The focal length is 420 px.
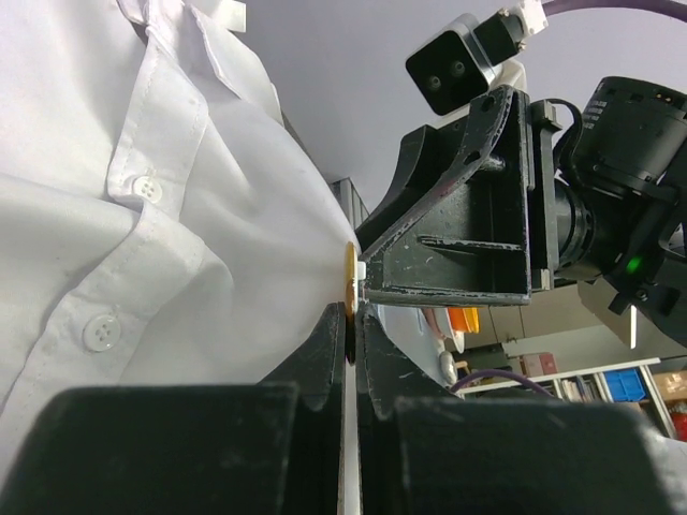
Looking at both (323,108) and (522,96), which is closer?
(522,96)

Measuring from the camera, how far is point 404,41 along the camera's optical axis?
354 millimetres

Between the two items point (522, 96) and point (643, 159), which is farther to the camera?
point (643, 159)

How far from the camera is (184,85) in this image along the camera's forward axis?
0.175 m

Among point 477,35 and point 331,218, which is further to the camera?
point 477,35

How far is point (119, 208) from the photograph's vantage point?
0.129 m

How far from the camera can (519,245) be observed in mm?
182

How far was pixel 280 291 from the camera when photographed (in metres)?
0.162

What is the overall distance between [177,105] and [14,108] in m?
0.059

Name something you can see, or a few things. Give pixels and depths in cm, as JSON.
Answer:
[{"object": "cloth", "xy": [162, 267], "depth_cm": 14.0}, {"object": "brooch", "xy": [350, 278], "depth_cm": 14.4}]

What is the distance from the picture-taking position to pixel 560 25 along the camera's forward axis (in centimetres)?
36.9

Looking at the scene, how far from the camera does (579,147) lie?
9.48 inches

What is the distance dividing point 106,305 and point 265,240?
6.2 cm

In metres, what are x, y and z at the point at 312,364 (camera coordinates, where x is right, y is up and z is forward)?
(-0.008, -0.022, 0.088)

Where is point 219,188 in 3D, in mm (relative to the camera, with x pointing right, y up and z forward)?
(-56, 30, 180)

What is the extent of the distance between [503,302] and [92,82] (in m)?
0.182

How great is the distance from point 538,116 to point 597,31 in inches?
10.56

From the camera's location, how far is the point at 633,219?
0.820ft
